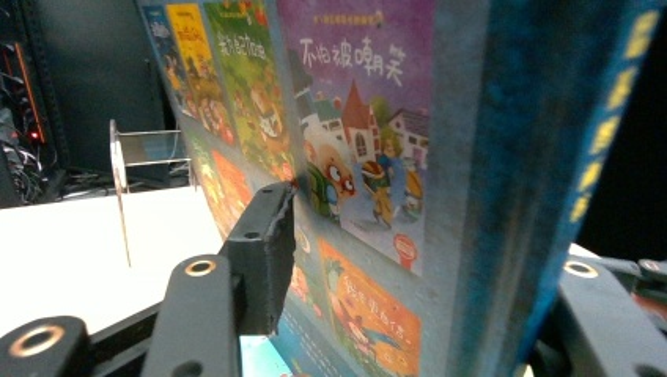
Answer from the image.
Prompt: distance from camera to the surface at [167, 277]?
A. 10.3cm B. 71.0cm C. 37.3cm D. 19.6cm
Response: C

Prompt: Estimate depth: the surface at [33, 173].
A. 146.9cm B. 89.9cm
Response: A

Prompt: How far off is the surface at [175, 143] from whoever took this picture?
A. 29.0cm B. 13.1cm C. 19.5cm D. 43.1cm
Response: D

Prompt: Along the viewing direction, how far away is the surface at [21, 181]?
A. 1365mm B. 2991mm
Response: A

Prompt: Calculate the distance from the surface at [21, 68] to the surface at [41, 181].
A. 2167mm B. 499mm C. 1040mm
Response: B

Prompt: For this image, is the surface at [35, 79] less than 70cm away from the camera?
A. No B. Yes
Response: A

